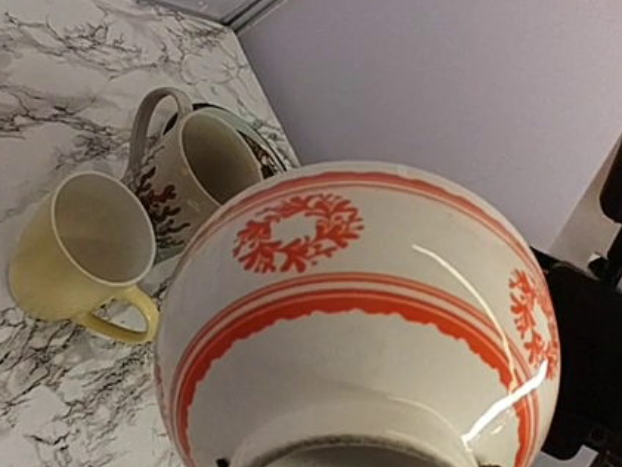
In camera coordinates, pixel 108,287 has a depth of 29 centimeters.
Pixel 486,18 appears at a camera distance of 68 centimeters.
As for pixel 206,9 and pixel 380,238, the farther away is pixel 206,9.
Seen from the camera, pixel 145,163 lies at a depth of 37 centimeters.
